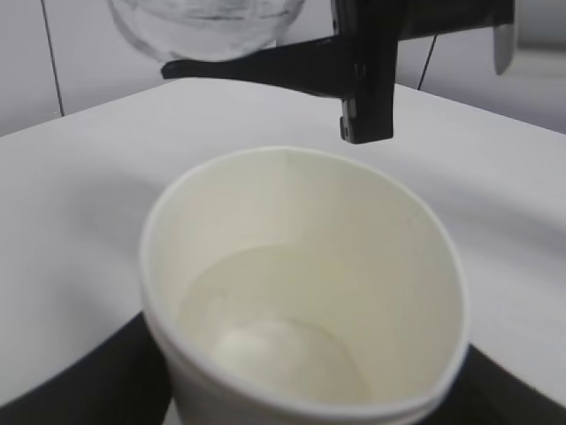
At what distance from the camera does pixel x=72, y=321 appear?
23 centimetres
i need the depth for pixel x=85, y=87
44 centimetres
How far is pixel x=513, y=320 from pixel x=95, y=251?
26 centimetres
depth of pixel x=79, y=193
32 centimetres
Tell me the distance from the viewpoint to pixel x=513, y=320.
27 centimetres
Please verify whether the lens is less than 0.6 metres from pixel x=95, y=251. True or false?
True
